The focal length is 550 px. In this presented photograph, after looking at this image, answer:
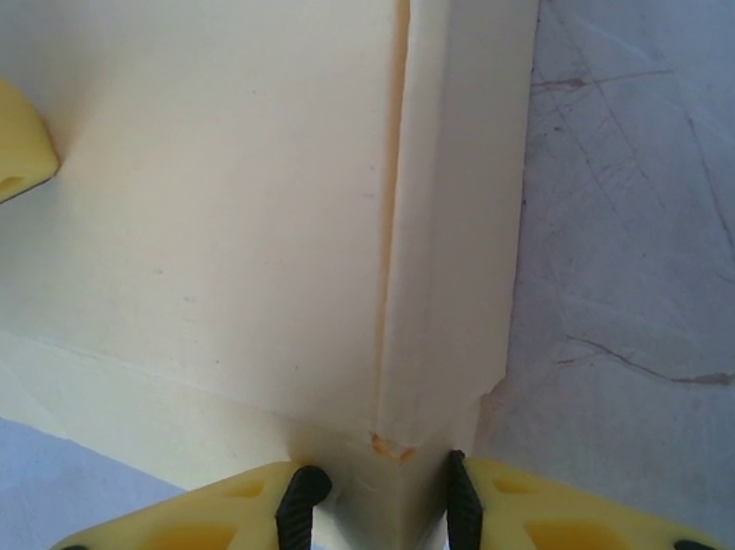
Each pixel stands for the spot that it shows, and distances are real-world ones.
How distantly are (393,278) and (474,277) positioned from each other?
1.8 centimetres

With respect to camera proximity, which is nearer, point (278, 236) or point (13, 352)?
point (278, 236)

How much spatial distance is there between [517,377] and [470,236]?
3.6cm

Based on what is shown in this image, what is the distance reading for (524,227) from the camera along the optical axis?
3.95 inches

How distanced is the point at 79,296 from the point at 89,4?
5.5 cm

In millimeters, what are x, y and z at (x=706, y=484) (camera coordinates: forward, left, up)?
(88, -55, -34)

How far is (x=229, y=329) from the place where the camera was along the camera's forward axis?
3.55 inches

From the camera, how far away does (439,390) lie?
0.081 meters

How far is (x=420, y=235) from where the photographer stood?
71 millimetres

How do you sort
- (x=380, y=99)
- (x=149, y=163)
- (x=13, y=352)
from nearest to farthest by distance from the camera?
(x=380, y=99) < (x=149, y=163) < (x=13, y=352)

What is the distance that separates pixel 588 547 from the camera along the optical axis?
0.069 meters

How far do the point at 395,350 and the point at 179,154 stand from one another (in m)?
0.047

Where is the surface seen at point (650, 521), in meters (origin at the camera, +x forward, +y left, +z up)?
(0.066, -0.035, -0.030)

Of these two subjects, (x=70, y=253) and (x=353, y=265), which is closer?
(x=353, y=265)

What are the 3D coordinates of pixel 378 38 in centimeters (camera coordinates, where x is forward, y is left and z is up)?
(6.7, -0.1, 2.9)

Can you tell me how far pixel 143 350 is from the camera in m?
0.104

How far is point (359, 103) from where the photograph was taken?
70 millimetres

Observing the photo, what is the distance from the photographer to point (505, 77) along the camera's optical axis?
8.4 centimetres

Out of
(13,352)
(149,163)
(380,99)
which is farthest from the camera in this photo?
(13,352)

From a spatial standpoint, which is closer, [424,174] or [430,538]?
[424,174]

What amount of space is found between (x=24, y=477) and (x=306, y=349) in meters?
0.189

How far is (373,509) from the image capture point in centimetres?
8.6

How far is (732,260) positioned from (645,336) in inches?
0.70
